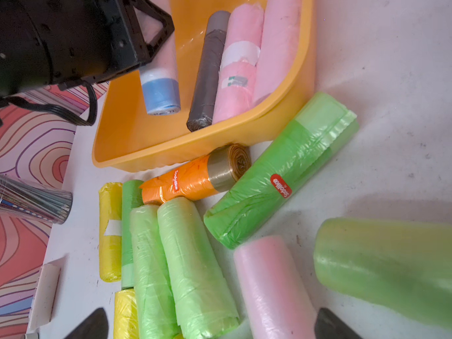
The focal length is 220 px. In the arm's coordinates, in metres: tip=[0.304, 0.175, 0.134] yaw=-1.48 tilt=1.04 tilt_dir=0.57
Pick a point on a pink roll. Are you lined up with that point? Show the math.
Pink roll: at (278, 312)
Going straight down, the gripper lands at: (285, 312)
Offset right in the picture ≈ -0.005 m
Offset up in the picture ≈ 0.000 m
Picture right, in the arm's axes = (cos(yaw), sin(yaw)) = (cos(-1.48), sin(-1.48)) = (0.091, -0.996)
Picture up, in the arm's axes = (-sin(yaw), cos(yaw)) = (0.996, 0.091)
Move = offset right · picture right + offset up · picture up = -0.005 · (0.091, -0.996) + 0.000 · (0.996, 0.091) = (0.000, 0.005) m
Goal = tip + move = (0.304, 0.175) + (0.000, 0.005) = (0.304, 0.180) m
Length of the move = √(0.000² + 0.005²) = 0.005 m
Lined up (within 0.02 m)? 0.005 < 0.02, so yes
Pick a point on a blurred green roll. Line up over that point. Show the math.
Blurred green roll: at (435, 281)
Going straight down, the gripper lands at: (285, 312)
Offset right in the picture ≈ 0.082 m
Offset up in the picture ≈ 0.017 m
Picture right, in the arm's axes = (cos(yaw), sin(yaw)) = (cos(-1.48), sin(-1.48)) = (0.091, -0.996)
Picture up, in the arm's axes = (-sin(yaw), cos(yaw)) = (0.996, 0.091)
Move = offset right · picture right + offset up · picture up = 0.082 · (0.091, -0.996) + 0.017 · (0.996, 0.091) = (0.024, -0.080) m
Goal = tip + move = (0.304, 0.175) + (0.024, -0.080) = (0.328, 0.095) m
Length of the move = √(0.024² + (-0.080)²) = 0.084 m
Lined up to begin with (within 0.02 m)? 0.084 ≥ 0.02, so no
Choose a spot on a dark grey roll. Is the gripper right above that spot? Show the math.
Dark grey roll: at (207, 71)
Going straight down, the gripper lands at: (285, 312)
Offset right in the picture ≈ -0.065 m
Offset up in the picture ≈ 0.255 m
Picture right, in the arm's axes = (cos(yaw), sin(yaw)) = (cos(-1.48), sin(-1.48)) = (0.091, -0.996)
Picture up, in the arm's axes = (-sin(yaw), cos(yaw)) = (0.996, 0.091)
Move = offset right · picture right + offset up · picture up = -0.065 · (0.091, -0.996) + 0.255 · (0.996, 0.091) = (0.248, 0.088) m
Goal = tip + move = (0.304, 0.175) + (0.248, 0.088) = (0.552, 0.263) m
Length of the move = √(0.248² + 0.088²) = 0.263 m
Lined up (within 0.02 m)? 0.263 ≥ 0.02, so no
